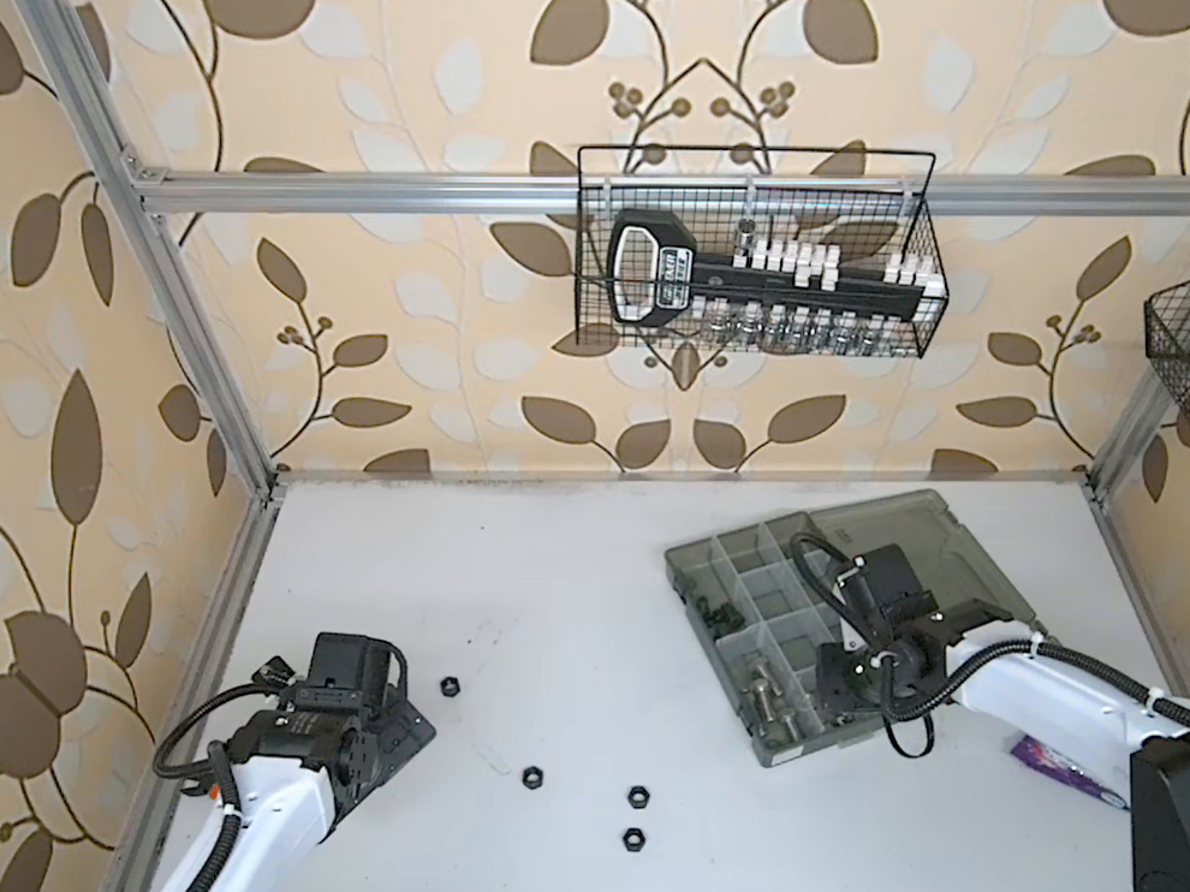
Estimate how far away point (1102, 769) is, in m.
0.540
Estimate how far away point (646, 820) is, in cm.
93.2
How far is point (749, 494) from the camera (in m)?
1.230
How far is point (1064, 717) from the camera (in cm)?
56.4
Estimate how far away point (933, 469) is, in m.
1.258
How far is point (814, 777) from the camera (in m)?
0.957
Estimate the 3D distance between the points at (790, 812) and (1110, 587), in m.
0.526
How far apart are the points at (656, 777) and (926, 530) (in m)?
0.505
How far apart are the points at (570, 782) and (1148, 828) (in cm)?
57.7
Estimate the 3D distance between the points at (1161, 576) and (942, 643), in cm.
69.2
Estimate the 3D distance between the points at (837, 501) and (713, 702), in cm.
35.7
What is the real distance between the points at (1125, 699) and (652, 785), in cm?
50.8
